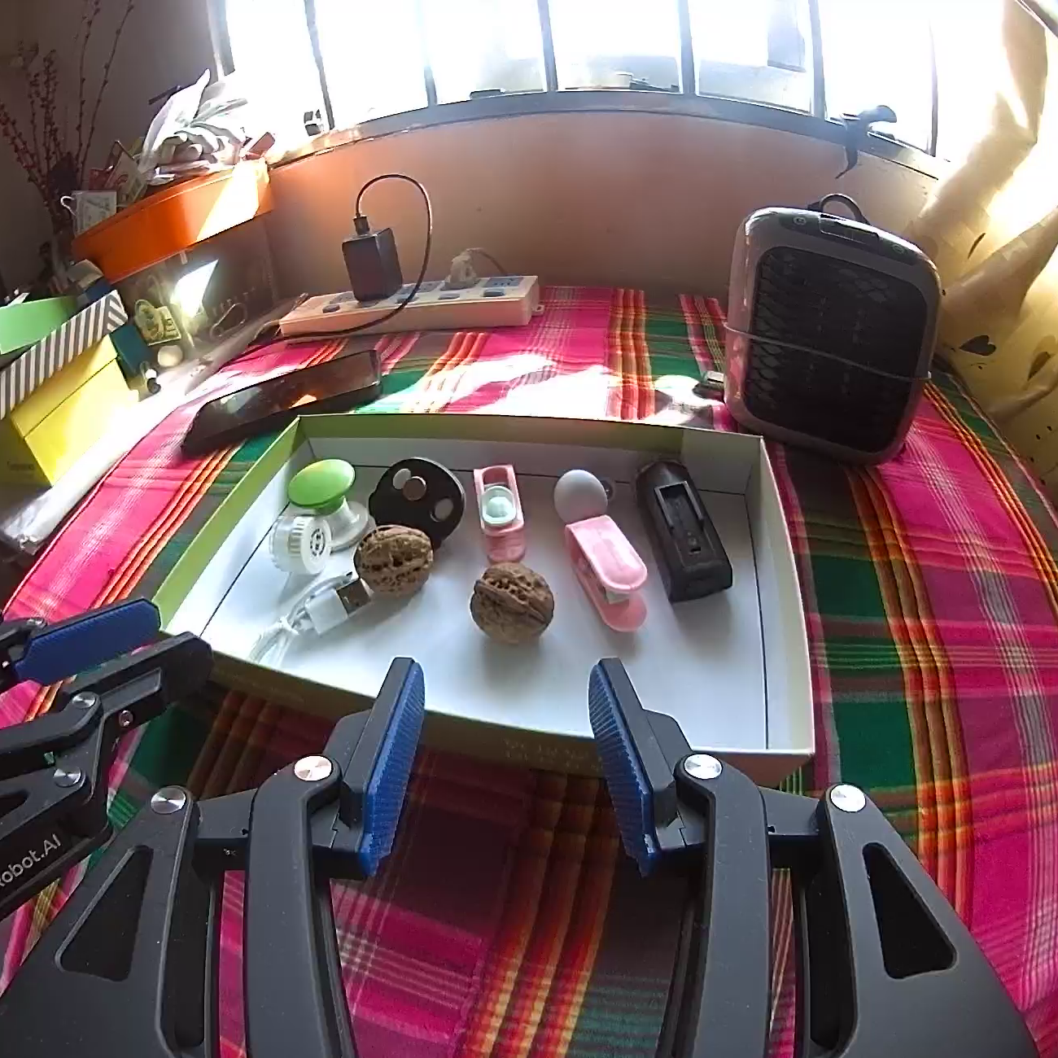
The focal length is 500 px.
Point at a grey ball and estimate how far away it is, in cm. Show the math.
Position in the image: (580, 491)
Edges: (553, 502), (604, 487)
Apparent size = sqrt((604 - 553)^2 + (502 - 487)^2) = 53 px
Real size: about 2.2 cm
Distance from the camera = focal length * real size / apparent size = 500 * 2.2 / 53 = 20.8 cm
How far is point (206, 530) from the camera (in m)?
0.197
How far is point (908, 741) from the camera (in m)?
0.131
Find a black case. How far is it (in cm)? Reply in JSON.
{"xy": [684, 529], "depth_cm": 18.6}
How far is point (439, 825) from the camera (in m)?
0.141
